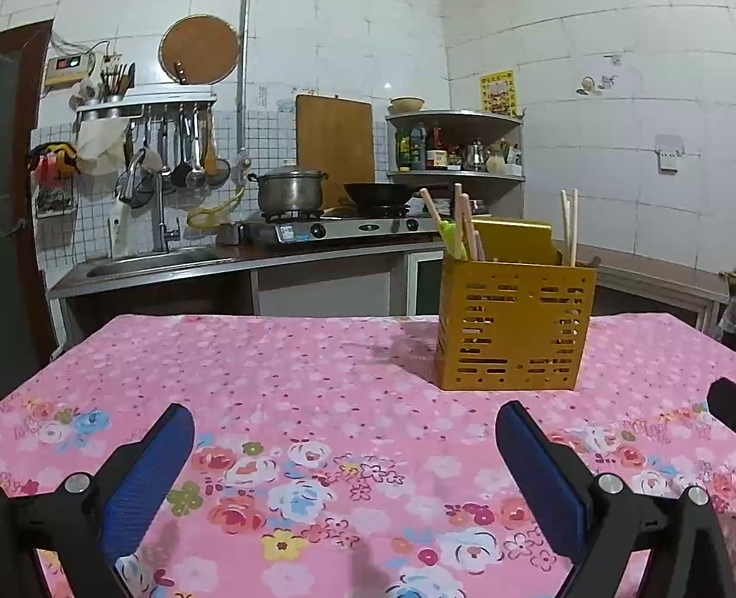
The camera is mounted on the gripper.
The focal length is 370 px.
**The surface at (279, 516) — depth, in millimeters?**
Roughly 190 mm.

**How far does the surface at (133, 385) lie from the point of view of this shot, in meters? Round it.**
About 0.32 m.

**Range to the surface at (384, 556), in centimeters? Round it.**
The surface at (384, 556) sits about 17 cm away.

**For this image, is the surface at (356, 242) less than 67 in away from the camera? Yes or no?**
Yes

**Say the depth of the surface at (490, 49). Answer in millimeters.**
The depth is 1743 mm.

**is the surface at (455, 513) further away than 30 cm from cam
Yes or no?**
No

